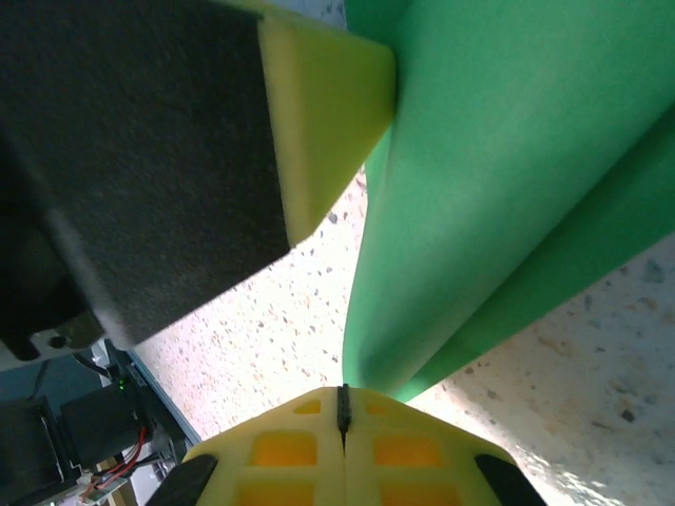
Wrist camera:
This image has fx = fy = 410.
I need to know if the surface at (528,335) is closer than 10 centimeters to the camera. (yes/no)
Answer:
yes
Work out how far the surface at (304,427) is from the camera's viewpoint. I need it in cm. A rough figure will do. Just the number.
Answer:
7
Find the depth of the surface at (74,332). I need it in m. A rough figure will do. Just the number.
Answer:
0.07
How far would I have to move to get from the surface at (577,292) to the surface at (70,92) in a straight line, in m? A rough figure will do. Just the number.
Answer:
0.08
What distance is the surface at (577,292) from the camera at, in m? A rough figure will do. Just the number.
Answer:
0.07
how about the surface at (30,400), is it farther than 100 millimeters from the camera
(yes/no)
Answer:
yes
